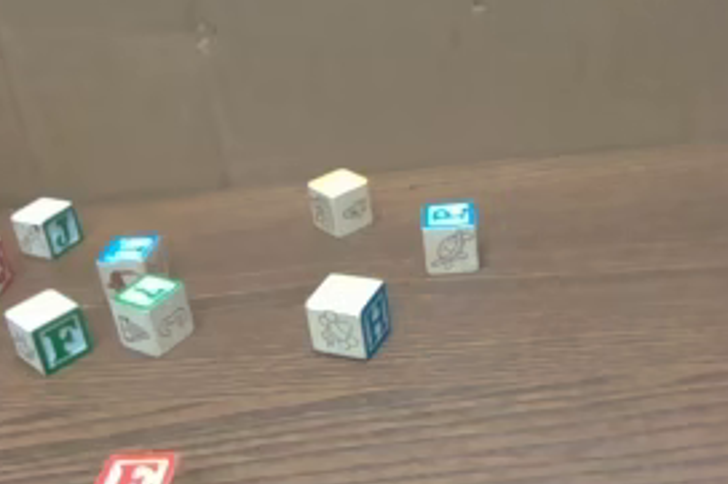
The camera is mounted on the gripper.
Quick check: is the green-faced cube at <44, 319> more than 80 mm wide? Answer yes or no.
No.

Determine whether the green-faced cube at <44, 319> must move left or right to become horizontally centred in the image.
right

